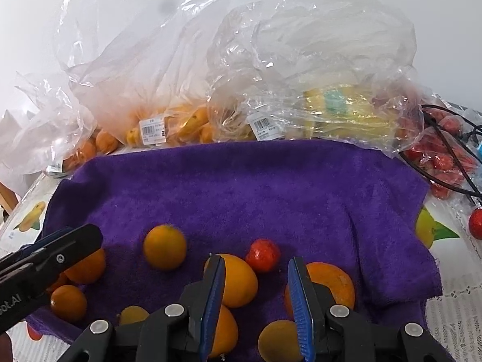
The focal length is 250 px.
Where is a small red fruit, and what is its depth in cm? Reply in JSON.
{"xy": [263, 256], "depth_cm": 16.4}
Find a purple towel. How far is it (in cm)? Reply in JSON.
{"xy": [342, 204], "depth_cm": 20.6}
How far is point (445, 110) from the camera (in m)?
0.237
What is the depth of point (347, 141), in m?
0.220
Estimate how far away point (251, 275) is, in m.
0.150
